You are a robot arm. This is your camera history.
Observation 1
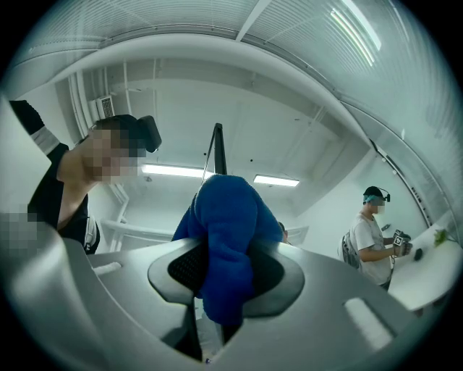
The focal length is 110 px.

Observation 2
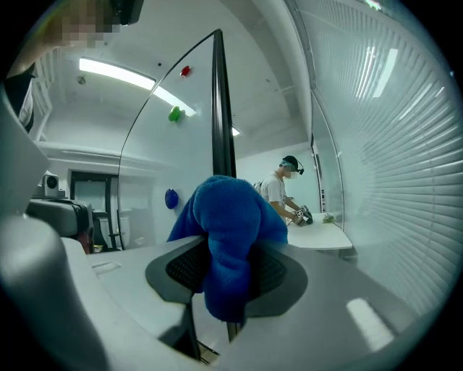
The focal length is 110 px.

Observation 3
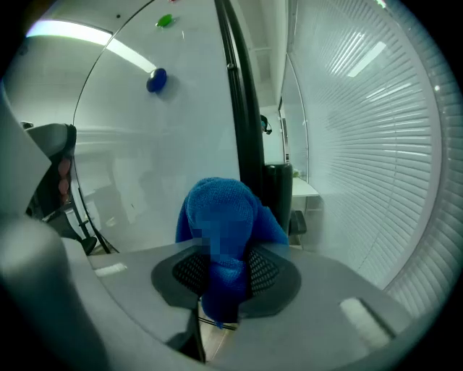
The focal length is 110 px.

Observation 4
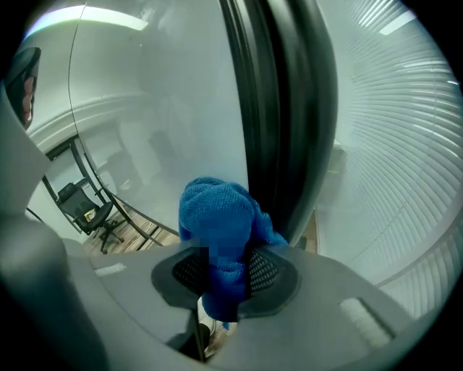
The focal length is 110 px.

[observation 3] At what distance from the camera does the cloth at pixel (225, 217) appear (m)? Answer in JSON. {"value_m": 0.08}
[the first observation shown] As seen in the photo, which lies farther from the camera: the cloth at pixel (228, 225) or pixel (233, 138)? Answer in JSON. {"value": "pixel (233, 138)"}
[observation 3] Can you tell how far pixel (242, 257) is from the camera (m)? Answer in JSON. {"value_m": 0.08}
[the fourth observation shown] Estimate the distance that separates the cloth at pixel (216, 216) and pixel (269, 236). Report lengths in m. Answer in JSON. {"value_m": 0.05}
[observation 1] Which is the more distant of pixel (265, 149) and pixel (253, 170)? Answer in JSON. {"value": "pixel (253, 170)"}
